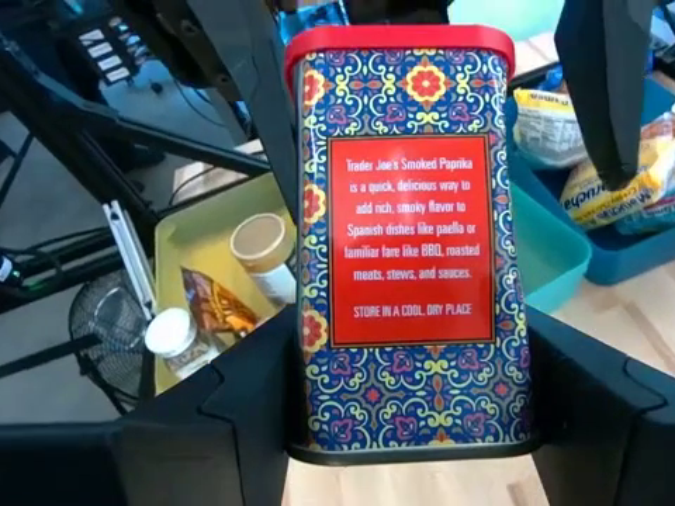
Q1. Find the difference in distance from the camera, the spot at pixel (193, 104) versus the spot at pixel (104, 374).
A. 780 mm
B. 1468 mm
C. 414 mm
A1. B. 1468 mm

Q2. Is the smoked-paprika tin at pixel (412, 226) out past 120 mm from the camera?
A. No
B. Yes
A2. A. No

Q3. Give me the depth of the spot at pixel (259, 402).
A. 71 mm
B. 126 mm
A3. A. 71 mm

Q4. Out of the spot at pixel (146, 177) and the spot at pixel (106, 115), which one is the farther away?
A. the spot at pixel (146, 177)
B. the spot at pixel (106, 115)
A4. A. the spot at pixel (146, 177)

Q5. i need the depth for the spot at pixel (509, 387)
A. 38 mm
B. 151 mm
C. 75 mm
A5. C. 75 mm

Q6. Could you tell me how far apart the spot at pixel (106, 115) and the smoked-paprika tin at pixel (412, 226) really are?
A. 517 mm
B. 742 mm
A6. A. 517 mm

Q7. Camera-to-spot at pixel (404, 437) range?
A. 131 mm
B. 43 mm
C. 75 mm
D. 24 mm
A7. C. 75 mm

